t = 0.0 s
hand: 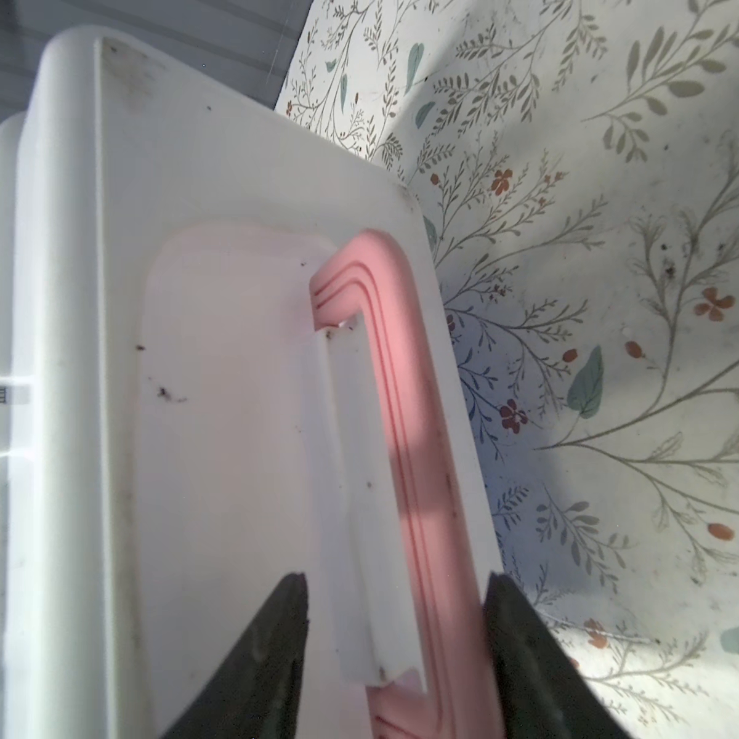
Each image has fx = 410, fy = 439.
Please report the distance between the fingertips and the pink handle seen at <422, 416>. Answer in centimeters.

about 3.9 centimetres

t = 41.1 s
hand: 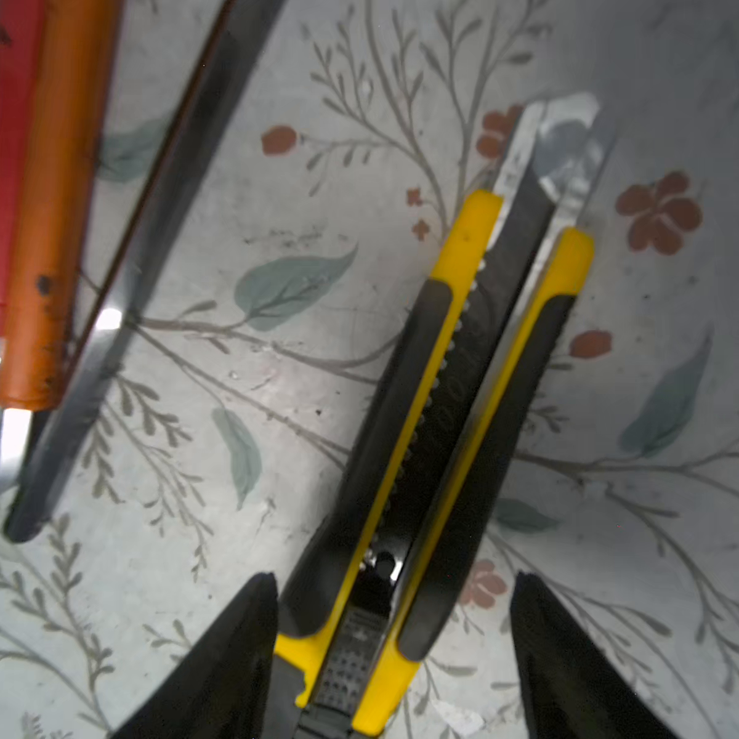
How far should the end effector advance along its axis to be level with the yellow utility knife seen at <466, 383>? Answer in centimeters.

about 1.6 centimetres

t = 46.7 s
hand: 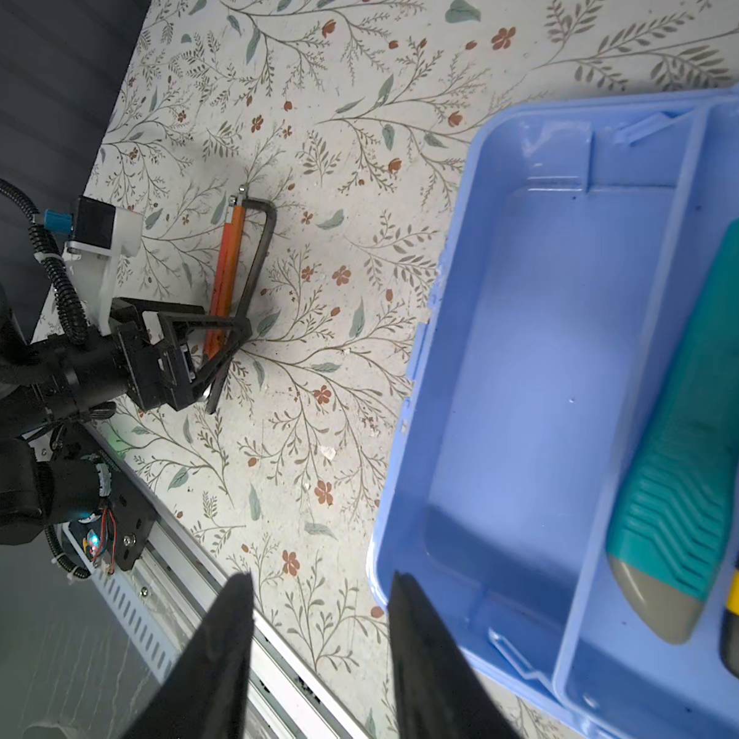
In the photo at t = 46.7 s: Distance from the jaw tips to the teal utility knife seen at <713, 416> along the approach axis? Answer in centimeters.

about 6.8 centimetres

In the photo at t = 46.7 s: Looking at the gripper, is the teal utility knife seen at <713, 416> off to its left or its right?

right

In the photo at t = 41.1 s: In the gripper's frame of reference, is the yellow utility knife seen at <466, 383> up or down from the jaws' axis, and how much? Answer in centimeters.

4.3 centimetres up

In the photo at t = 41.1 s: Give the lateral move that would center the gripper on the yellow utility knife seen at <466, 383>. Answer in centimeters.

1.6 centimetres to the right

